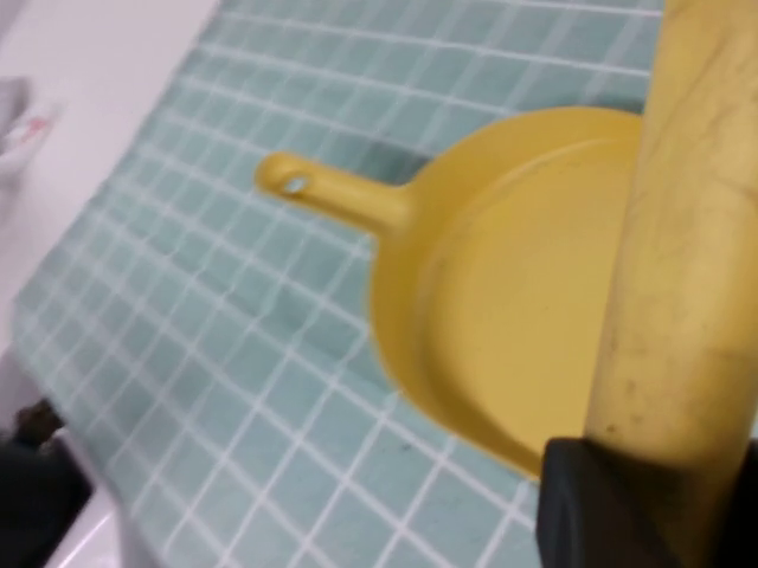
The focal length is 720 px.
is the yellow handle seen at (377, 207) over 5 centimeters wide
No
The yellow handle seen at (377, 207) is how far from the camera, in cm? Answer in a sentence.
The camera's distance to the yellow handle seen at (377, 207) comes out to 43.2 centimeters.
